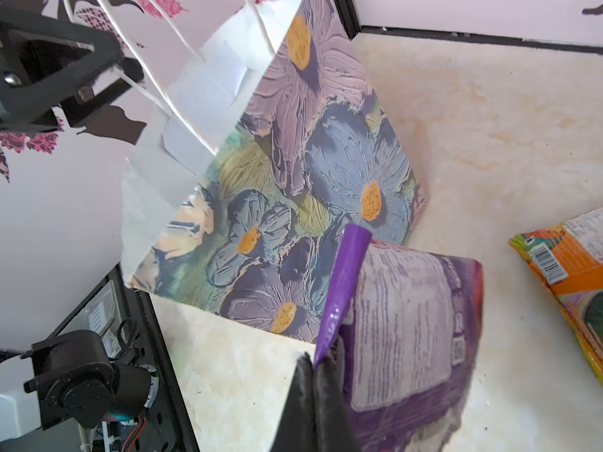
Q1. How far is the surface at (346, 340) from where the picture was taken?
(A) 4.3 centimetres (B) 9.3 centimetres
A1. B

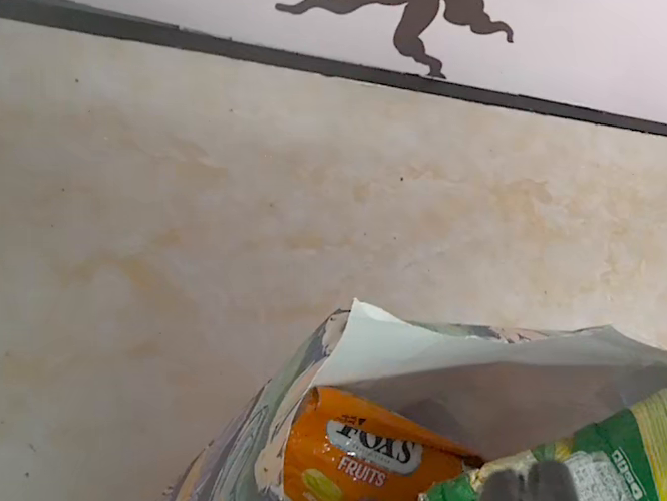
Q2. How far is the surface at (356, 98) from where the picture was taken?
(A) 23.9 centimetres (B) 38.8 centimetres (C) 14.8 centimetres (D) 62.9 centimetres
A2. D

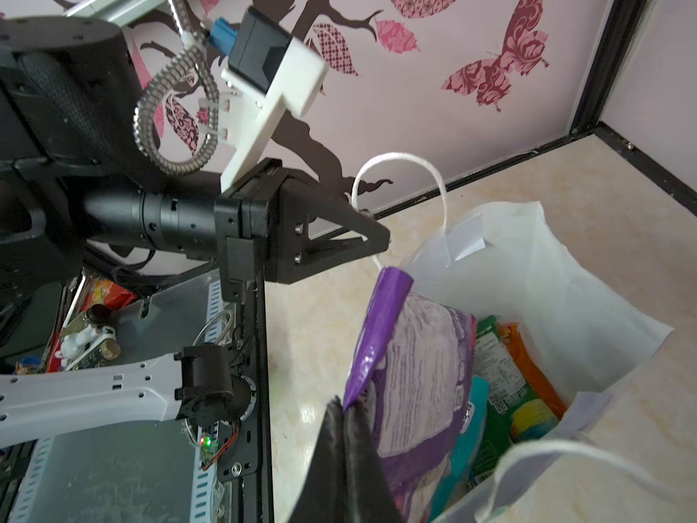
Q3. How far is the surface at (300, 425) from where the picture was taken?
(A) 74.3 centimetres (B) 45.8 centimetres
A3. B

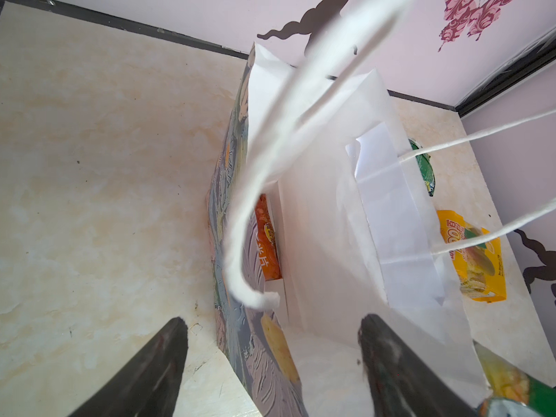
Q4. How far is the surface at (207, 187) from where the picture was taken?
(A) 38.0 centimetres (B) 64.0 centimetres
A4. A

